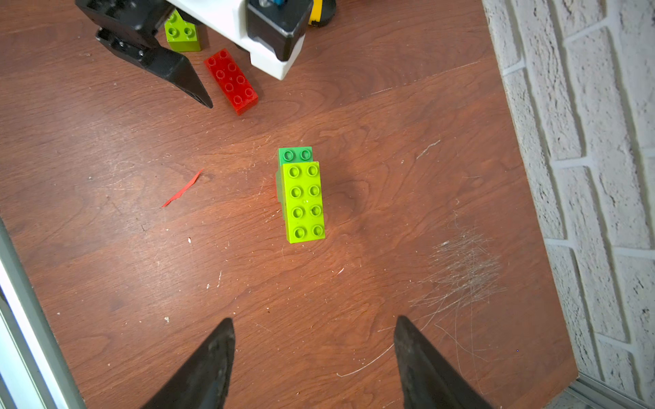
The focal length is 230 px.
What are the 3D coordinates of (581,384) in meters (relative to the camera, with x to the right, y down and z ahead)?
(0.504, 0.327, 0.436)

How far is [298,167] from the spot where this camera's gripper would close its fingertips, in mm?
128

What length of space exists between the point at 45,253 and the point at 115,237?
0.218 feet

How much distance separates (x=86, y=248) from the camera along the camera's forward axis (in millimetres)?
255

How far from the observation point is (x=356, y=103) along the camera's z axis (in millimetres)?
327

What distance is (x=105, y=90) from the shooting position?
256mm

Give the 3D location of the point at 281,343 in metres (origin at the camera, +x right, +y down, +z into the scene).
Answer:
(-0.046, 0.181, 0.311)

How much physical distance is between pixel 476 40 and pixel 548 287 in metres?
0.44

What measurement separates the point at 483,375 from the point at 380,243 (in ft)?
1.00

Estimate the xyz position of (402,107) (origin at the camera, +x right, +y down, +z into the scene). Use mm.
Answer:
(130, -130, 346)

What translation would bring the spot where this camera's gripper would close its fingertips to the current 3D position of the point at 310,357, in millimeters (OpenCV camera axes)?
(-8, 154, 226)

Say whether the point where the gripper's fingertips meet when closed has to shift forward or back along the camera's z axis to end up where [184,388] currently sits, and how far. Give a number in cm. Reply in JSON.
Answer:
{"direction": "back", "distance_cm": 3.2}

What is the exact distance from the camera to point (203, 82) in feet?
0.92

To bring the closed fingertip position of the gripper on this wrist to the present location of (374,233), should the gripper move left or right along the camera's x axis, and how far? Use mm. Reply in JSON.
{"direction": "right", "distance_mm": 86}

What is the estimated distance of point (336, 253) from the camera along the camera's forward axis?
12.83 inches

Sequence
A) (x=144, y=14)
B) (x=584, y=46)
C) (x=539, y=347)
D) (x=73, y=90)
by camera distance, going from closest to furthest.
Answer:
(x=144, y=14) < (x=73, y=90) < (x=584, y=46) < (x=539, y=347)

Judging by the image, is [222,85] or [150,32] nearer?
[150,32]

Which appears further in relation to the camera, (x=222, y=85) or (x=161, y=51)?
(x=222, y=85)

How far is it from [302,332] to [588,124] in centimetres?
49.4

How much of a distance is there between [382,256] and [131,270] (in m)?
0.32

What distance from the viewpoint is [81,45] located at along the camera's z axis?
0.25 meters

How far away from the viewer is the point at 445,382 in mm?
62

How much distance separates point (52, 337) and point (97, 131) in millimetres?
218

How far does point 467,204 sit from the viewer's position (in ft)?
1.25

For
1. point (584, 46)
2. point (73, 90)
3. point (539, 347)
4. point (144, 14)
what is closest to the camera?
point (144, 14)

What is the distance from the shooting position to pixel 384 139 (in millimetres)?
340

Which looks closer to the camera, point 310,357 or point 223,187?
point 223,187
